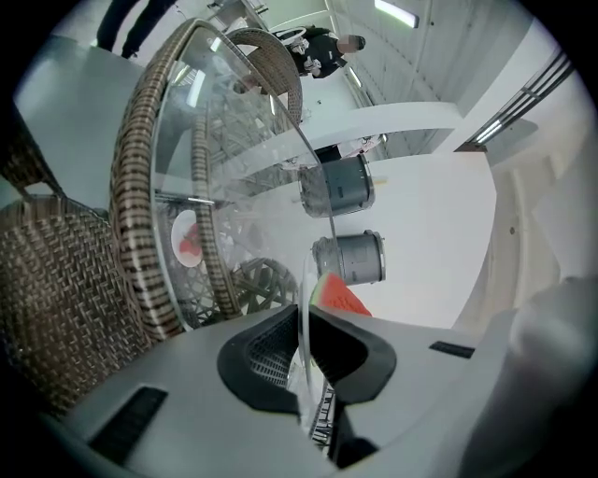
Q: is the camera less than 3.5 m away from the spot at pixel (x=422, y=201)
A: yes
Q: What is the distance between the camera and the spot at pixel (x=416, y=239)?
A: 1.67 m or so.
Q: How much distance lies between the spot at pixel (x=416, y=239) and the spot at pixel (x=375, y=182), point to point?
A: Somewhere around 1.07 m.
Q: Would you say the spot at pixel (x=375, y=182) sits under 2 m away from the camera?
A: yes
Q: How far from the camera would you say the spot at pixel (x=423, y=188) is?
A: It's 1.58 m away.
